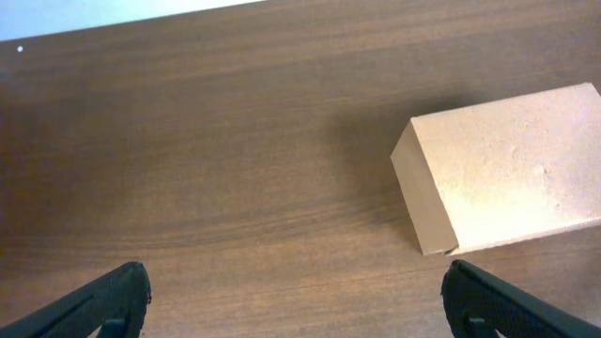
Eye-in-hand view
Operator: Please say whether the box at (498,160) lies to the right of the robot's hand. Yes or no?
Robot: yes
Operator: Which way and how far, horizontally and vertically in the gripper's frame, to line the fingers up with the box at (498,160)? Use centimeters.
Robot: The gripper should go 19.0 cm right and 4.7 cm down.
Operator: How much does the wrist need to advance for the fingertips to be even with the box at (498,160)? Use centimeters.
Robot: The box at (498,160): 19.5 cm.
